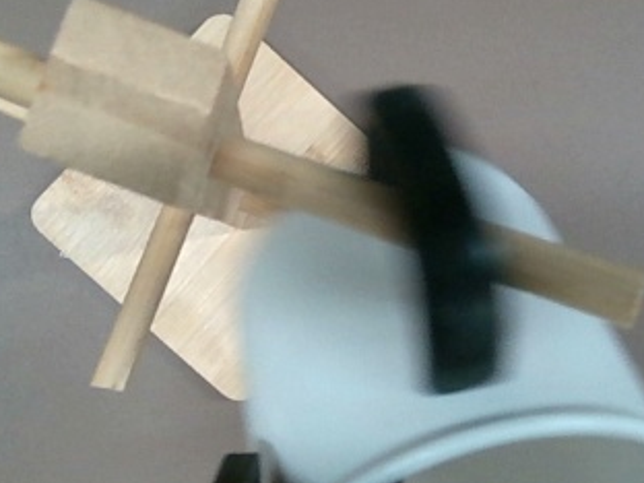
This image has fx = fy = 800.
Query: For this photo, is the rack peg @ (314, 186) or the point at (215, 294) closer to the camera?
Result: rack peg @ (314, 186)
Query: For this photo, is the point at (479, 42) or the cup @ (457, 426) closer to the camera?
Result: cup @ (457, 426)
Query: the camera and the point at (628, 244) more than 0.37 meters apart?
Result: yes
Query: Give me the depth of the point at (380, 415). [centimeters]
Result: 14.4
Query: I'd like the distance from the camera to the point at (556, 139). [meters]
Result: 0.471
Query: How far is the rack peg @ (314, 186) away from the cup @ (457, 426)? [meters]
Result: 0.048
